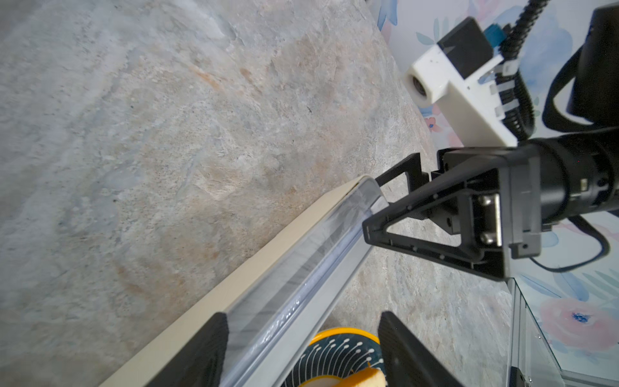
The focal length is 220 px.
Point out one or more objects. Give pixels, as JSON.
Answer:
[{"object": "wrap", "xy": [294, 264]}]

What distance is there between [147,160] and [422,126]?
0.476m

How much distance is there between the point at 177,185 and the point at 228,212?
0.137ft

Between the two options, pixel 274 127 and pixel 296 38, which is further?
pixel 296 38

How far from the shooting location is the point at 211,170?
0.589ft

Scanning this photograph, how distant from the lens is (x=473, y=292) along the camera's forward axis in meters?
0.403

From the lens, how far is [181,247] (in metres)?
0.154

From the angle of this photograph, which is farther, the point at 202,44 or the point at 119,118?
the point at 202,44

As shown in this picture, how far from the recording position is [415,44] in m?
0.465

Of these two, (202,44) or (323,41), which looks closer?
(202,44)

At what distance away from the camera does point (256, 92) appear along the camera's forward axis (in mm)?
226

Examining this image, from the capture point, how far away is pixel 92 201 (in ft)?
0.437

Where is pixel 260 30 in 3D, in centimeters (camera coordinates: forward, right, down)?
(25.1, -5.2, -18.0)

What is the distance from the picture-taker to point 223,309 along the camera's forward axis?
0.114 meters

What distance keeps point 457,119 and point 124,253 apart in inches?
9.78

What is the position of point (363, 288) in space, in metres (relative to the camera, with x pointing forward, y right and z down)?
(0.245, 0.066, 0.098)

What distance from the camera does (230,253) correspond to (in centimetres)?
17.2

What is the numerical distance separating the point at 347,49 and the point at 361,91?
7.1cm
